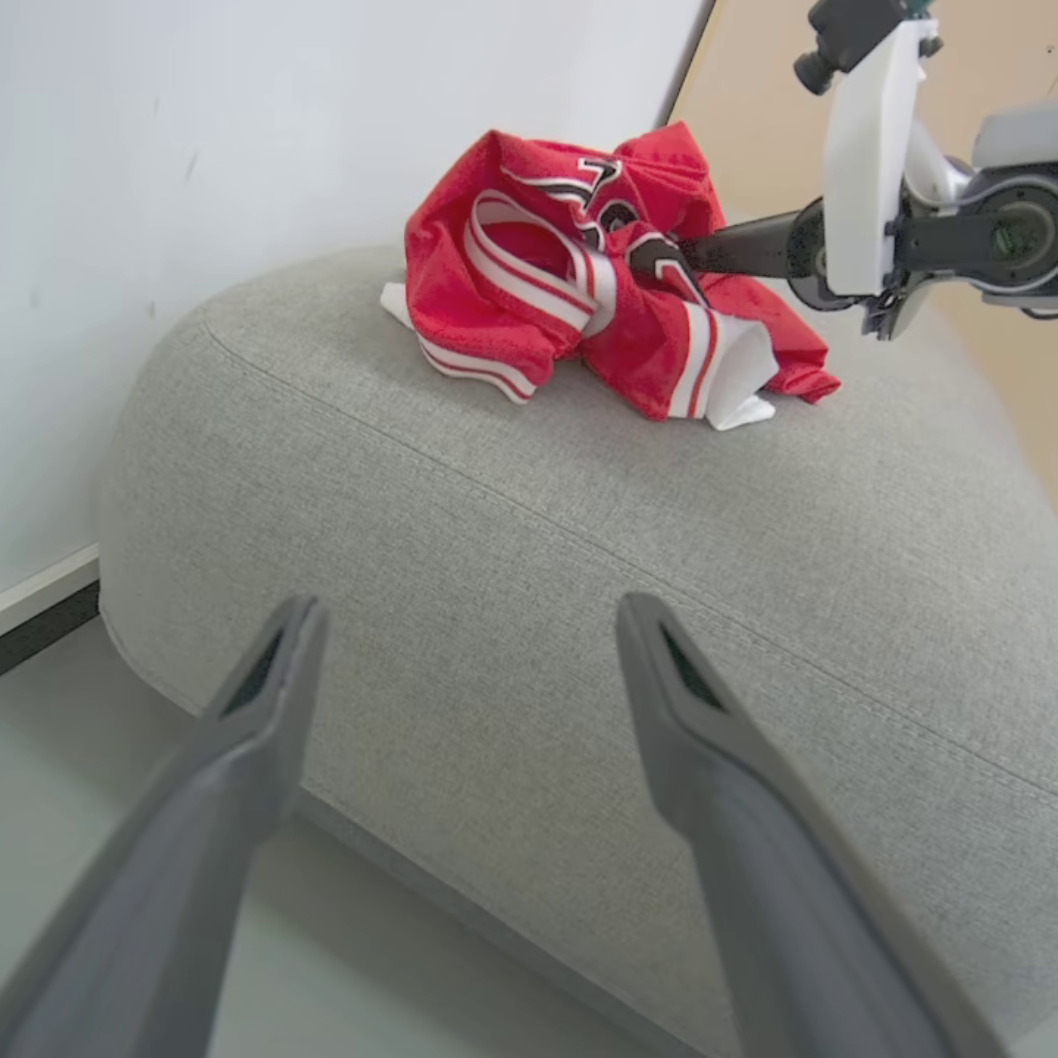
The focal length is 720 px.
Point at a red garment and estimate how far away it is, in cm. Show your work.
Pixel: (545, 269)
Opposite edges: (613, 153), (624, 397)
Size in pixels = √((624 - 613)² + (397 - 153)²) = 244 px
Actual size ≈ 10.9 cm
Depth = focal length × actual size / size in pixels = 720 × 10.9 / 244 = 32.2 cm
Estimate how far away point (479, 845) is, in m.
0.367
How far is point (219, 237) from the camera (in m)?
0.533
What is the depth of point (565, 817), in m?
0.333
